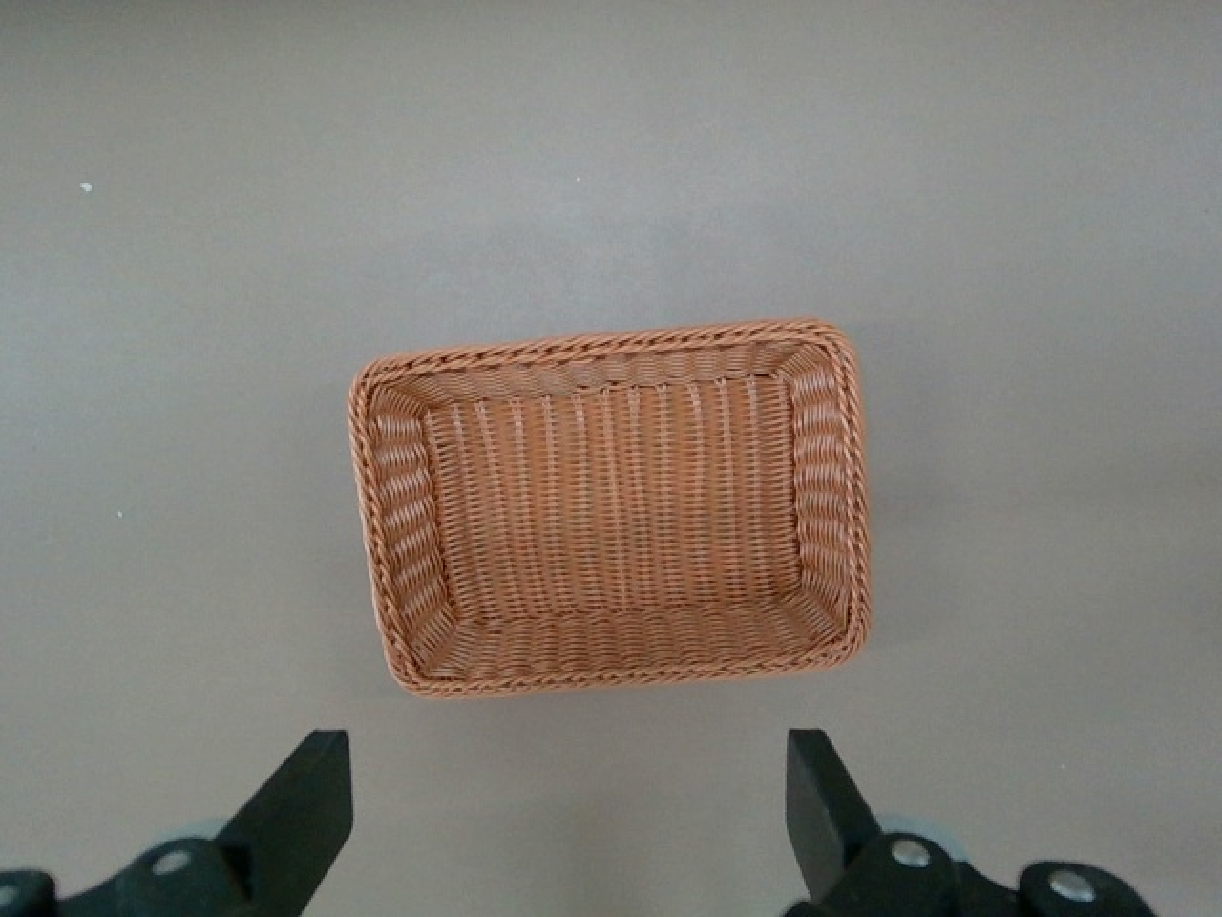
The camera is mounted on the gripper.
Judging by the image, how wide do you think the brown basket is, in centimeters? 23.8 cm
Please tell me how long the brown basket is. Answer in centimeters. 33.6 cm
